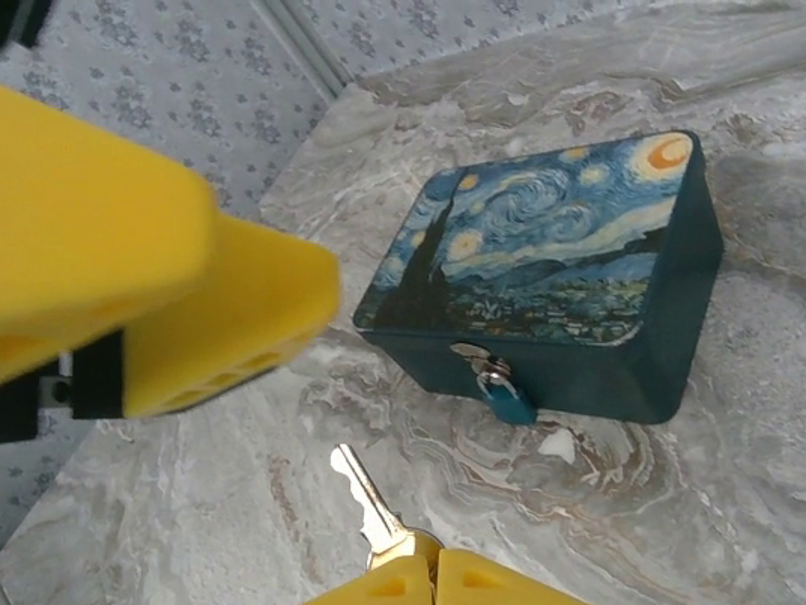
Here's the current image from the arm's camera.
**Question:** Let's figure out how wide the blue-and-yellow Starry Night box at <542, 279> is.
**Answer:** 19.1cm

